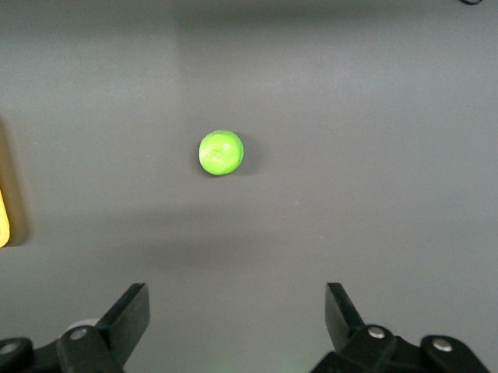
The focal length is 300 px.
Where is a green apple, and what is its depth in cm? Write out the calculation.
Position in the image: (221, 153)
Edges: (198, 152), (243, 152)
Apparent size = 243 − 198 = 45 px
Actual size ≈ 7.5 cm
Distance from the camera = focal length × actual size ÷ apparent size = 300 × 7.5 ÷ 45 = 50.0 cm
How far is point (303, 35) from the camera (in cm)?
51.2
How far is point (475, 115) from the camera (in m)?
0.537
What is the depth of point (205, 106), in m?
0.537
